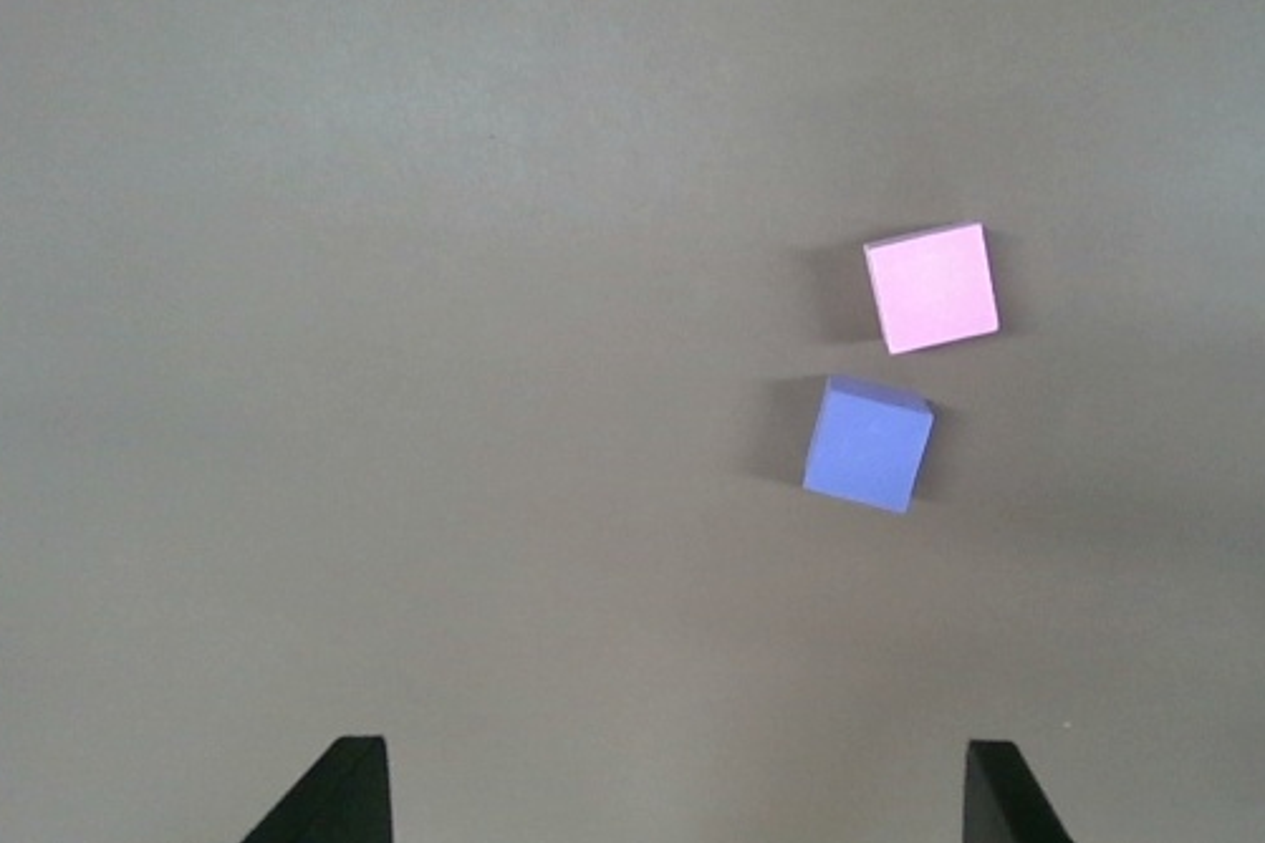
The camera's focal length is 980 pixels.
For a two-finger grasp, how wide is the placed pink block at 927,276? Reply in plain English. To grasp the placed pink block at 927,276, the gripper must open about 2.5 in.
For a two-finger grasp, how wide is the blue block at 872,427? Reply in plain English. To grasp the blue block at 872,427, the gripper must open about 2.4 in.
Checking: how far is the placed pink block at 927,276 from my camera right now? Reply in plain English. The image puts the placed pink block at 927,276 at a depth of 21.2 in.
